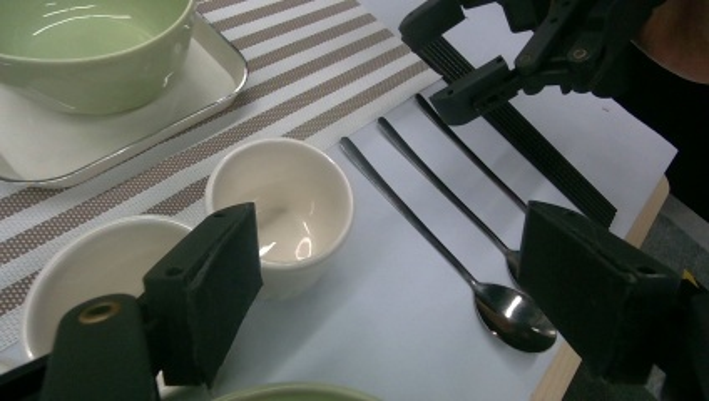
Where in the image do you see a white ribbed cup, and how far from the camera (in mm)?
[280, 208], 213 mm

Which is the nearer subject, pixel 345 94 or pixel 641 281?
pixel 641 281

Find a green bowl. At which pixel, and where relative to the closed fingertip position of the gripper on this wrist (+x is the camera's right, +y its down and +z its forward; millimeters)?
(91,42), offset (-177, -108, 114)

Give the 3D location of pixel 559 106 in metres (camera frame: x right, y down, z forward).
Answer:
(0.196, -0.091, 0.347)

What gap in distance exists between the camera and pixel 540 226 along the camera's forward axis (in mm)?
88

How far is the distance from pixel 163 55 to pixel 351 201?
123mm

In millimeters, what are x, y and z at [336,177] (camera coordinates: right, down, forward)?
(-9, -10, 167)

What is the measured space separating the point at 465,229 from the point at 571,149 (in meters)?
0.15

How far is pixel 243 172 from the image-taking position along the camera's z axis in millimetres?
166

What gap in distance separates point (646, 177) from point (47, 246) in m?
0.45

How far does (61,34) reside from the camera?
21.9cm

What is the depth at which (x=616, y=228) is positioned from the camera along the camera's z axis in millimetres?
292

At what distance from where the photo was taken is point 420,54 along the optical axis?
324 millimetres

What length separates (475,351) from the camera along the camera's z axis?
21.5cm

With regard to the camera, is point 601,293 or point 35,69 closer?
point 601,293

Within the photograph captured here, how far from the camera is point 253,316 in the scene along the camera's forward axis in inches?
7.53

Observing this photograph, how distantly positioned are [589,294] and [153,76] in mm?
211

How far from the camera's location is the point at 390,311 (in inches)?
8.37

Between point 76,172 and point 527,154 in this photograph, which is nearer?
point 76,172
